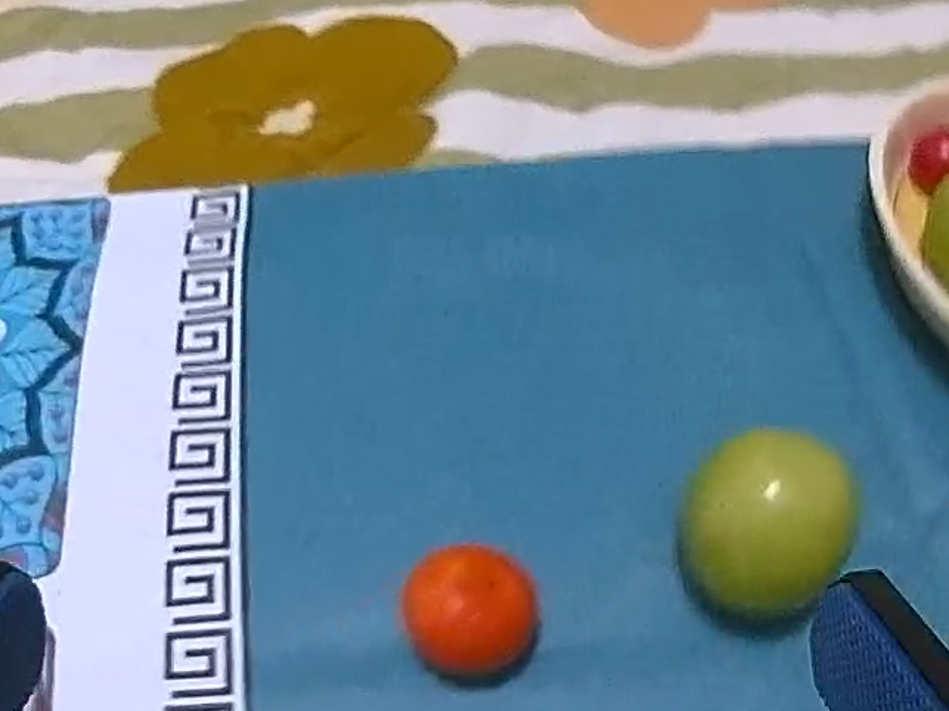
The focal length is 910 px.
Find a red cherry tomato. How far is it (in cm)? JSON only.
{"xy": [467, 604], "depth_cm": 24.3}
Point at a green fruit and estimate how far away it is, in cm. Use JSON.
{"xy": [771, 503], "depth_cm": 24.0}
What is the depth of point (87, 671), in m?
0.26
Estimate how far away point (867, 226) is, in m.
0.37
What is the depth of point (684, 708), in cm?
24.8
